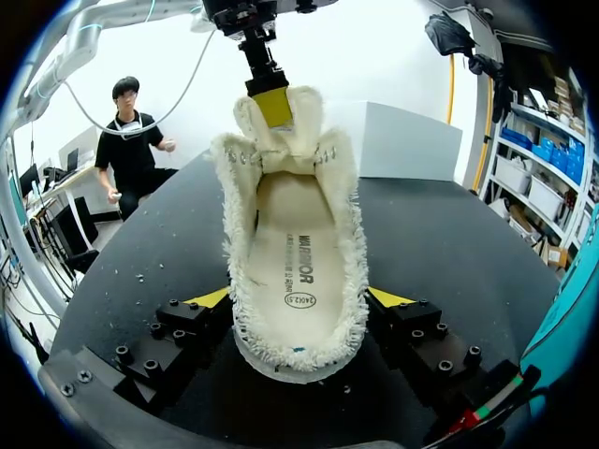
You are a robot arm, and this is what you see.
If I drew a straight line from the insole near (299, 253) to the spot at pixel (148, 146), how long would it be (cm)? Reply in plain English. ~136.9cm
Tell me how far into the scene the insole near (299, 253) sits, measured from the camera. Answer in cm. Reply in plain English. The insole near (299, 253) sits about 13.1cm away.
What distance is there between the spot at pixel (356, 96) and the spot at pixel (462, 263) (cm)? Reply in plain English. They're about 153.8cm apart.
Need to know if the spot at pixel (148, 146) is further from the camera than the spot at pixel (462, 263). Yes
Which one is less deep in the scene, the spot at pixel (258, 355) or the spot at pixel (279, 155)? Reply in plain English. That would be the spot at pixel (258, 355).
